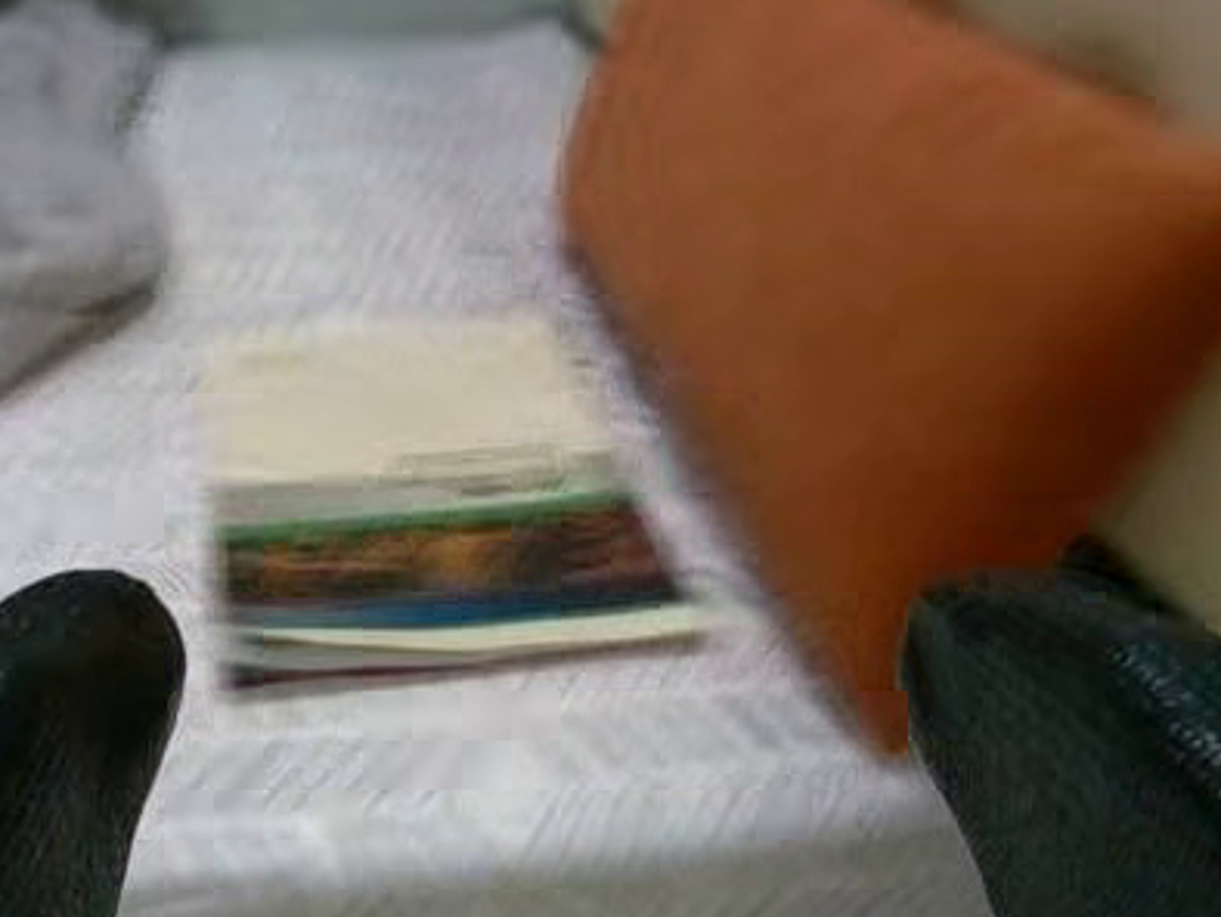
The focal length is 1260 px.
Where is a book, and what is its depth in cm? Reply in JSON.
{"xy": [423, 509], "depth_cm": 59.9}
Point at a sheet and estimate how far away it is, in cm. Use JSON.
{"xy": [438, 906], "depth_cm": 47.3}
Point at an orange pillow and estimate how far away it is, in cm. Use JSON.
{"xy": [918, 277], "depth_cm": 46.7}
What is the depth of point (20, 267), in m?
0.700
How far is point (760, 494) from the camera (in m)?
0.536
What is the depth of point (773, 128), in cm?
57.3
